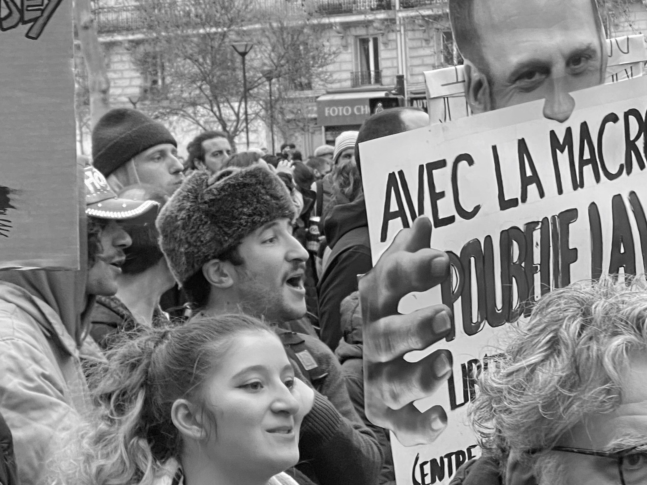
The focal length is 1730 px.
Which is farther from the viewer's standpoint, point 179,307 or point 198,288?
point 179,307

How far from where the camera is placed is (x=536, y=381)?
2.10 m

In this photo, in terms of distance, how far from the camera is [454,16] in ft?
10.7

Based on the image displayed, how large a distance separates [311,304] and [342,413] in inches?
160

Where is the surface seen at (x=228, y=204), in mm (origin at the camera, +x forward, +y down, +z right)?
(4539, -99, -248)

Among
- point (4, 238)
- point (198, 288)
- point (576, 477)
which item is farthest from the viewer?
point (198, 288)

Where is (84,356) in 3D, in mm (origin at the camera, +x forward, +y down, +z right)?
(4620, 303, -632)

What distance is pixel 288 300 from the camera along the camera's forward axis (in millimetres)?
4567

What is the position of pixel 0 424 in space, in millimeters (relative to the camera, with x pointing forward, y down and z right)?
(3276, 342, -605)

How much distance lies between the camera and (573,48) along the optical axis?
3193 millimetres

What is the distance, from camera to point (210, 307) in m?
4.67

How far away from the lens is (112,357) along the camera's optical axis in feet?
11.3

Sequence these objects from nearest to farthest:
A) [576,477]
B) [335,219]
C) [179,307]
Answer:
[576,477] < [179,307] < [335,219]

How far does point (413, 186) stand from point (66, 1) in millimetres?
684

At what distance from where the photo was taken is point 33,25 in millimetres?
2926

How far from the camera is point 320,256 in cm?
1134

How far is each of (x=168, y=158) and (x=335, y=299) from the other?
1.65 metres

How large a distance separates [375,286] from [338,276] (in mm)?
2885

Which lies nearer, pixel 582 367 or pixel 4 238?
pixel 582 367

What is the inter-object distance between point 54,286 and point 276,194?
0.62 m

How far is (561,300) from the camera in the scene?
221 cm

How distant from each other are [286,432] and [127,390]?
1.08 ft
